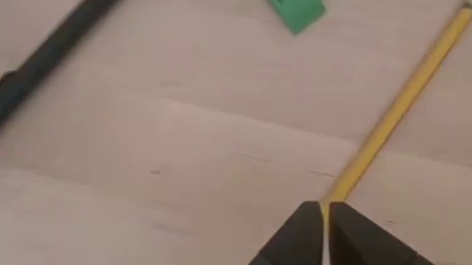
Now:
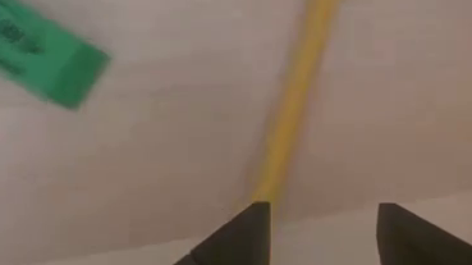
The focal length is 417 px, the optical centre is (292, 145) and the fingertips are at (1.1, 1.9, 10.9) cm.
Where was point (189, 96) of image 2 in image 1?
[361, 51]
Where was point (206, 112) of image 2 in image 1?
[367, 64]
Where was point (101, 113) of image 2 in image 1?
[307, 44]
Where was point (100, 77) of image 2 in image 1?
[316, 21]
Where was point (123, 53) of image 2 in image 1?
[334, 11]
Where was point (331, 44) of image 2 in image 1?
[459, 49]
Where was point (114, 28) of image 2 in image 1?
out of view
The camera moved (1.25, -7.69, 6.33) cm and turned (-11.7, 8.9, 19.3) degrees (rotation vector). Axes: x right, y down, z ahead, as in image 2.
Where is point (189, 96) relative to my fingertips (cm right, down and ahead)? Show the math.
In image 1: (361, 51)
Lens distortion: small
Without the rotation = (361, 51) rotated by (11.7, -8.9, -19.3) degrees = (247, -50)
Disparity in y = -50 - 96 = -146 px
Pixels from centre = -50 - 145 = -195 px
Depth = (focal length * move down - pixels from centre * move ahead) / disparity = (417 * (-7.69) - (-195) * 6.33) / (-146) = (-3206.73 - (-1234.35)) / (-146) = -1972.38 / (-146) = 13.5 cm
Right of the camera = (x - centre x) * depth / focal length = (189 - 292) * 13.5 / 417 = -3.3 cm
Down from the camera = (y - centre y) * depth / focal length = (96 - 145) * 13.5 / 417 = -1.6 cm
Offset = (right, down, depth) - fingertips = (-3.3, -1.6, 13.5) - (1.1, 1.9, 10.9) = (-4.4, -3.5, 2.6) cm
Would the fingertips close on that exact spot? no
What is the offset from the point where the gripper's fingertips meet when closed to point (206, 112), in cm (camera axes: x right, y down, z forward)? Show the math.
In image 1: (367, 64)
Lens distortion: small
Without the rotation = (367, 64) rotated by (11.7, -8.9, -19.3) degrees = (258, -37)
Disparity in y = -37 - 112 = -149 px
Pixels from centre = -37 - 145 = -182 px
Depth = (focal length * move down - pixels from centre * move ahead) / disparity = (417 * (-7.69) - (-182) * 6.33) / (-149) = (-3206.73 - (-1152.06)) / (-149) = -2054.67 / (-149) = 13.8 cm
Right of the camera = (x - centre x) * depth / focal length = (206 - 292) * 13.8 / 417 = -2.8 cm
Down from the camera = (y - centre y) * depth / focal length = (112 - 145) * 13.8 / 417 = -1.1 cm
Offset = (right, down, depth) - fingertips = (-2.8, -1.1, 13.8) - (1.1, 1.9, 10.9) = (-3.9, -3.0, 2.9) cm
Would the fingertips close on that exact spot? no
